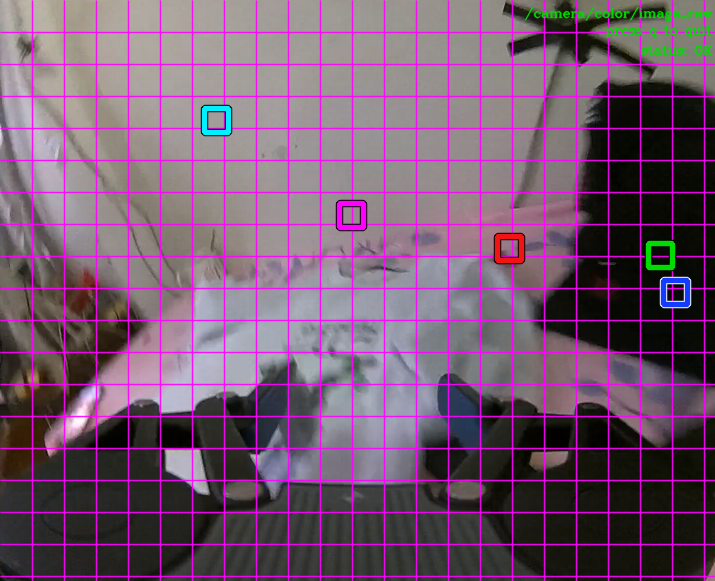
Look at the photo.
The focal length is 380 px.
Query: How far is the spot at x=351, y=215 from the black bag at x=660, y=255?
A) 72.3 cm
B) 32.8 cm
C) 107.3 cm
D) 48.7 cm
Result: D
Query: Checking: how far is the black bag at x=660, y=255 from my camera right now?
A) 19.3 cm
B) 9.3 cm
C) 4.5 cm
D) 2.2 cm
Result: A
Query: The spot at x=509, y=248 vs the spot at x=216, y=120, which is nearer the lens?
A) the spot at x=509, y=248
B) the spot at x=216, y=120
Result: A
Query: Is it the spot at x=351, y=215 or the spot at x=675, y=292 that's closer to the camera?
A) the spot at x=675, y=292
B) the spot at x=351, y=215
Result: A
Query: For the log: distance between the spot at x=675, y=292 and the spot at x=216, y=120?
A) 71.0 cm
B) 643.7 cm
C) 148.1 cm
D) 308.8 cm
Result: A
